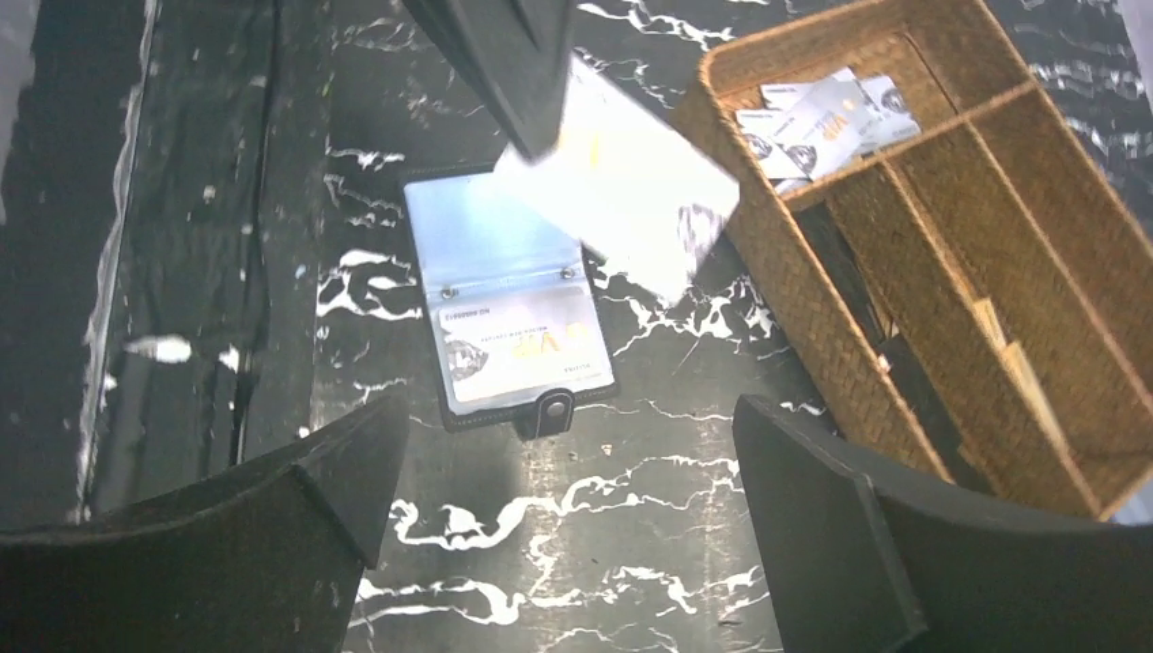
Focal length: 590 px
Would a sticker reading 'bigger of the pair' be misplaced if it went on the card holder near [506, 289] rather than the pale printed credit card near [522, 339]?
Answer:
no
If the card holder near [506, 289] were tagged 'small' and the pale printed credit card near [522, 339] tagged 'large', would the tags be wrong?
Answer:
yes
